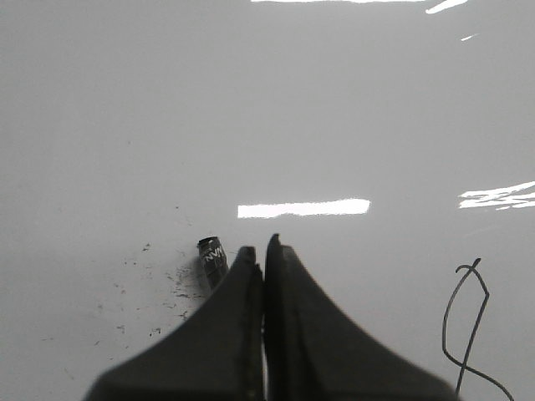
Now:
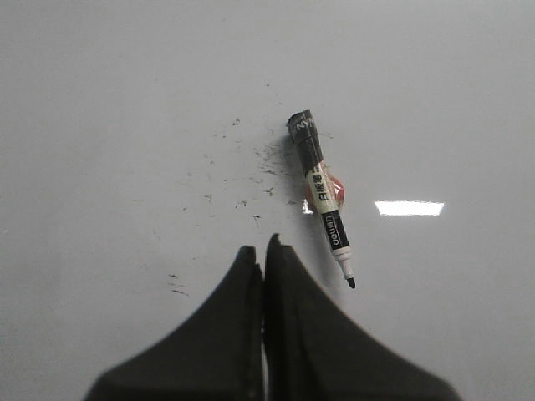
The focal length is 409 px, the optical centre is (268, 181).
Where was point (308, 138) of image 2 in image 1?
[216, 270]
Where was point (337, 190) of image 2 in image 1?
hidden
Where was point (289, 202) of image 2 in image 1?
hidden
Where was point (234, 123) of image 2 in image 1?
[144, 248]
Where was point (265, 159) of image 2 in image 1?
[177, 282]
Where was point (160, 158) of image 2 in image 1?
[67, 292]
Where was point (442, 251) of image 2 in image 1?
hidden
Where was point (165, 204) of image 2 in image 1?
[76, 340]
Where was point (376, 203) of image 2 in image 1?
hidden
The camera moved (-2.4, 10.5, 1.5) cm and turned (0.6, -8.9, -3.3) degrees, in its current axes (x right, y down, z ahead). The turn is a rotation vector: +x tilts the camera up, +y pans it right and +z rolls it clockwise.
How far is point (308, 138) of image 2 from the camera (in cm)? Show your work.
Same point in image 1: (216, 270)
Lens distortion: small
Corrected for the turn = (216, 270) rotated by (-0.6, 8.9, 3.3) degrees = (275, 272)
Disparity in y = 272 - 138 = 134 px
Pixels from centre = 272 - 181 = 91 px
Depth = (focal length · move down - pixels from centre · move ahead) / disparity = (409 · 10.5 - 91 · 1.5) / 134 = (4294.5 - 136.5) / 134 = 4158 / 134 = 31.0 cm
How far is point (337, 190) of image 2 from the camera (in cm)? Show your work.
Same point in image 1: hidden, so can't triangulate
Depth ≈ 32.3 cm
